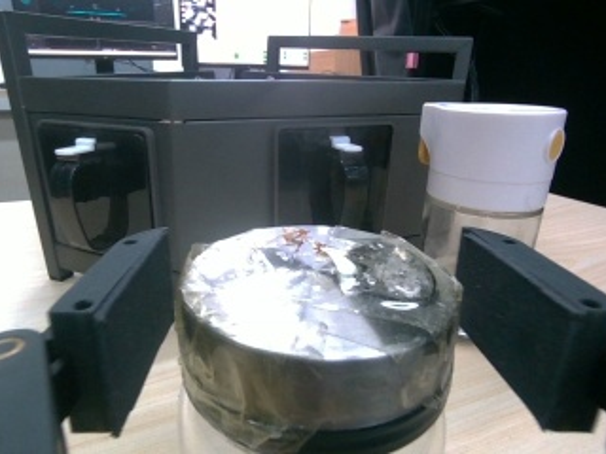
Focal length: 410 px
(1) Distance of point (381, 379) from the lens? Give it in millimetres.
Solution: 70 mm
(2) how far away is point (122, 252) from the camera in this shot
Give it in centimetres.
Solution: 8.4 cm
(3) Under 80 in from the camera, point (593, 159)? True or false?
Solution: true
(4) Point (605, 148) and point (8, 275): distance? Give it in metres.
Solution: 1.415 m
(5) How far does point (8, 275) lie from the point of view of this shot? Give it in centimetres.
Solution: 29.5 cm
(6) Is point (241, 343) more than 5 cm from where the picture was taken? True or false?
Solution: true
